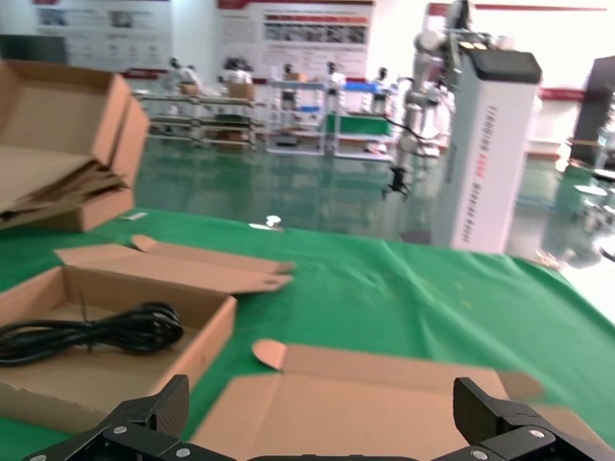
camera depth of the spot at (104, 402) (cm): 36.0
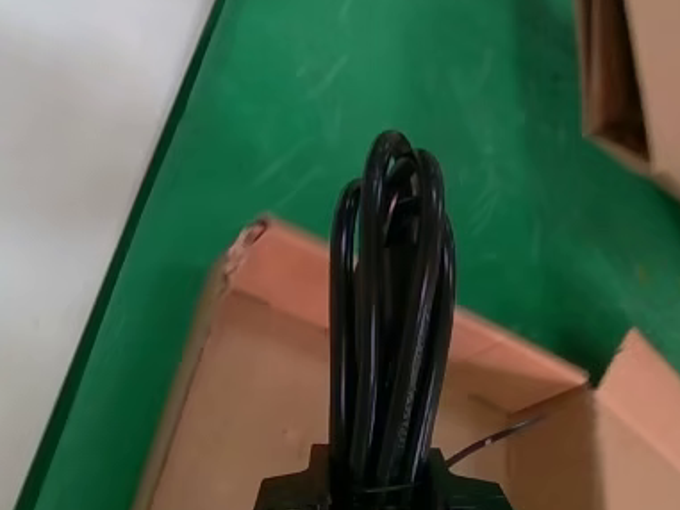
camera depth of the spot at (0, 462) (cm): 25.4
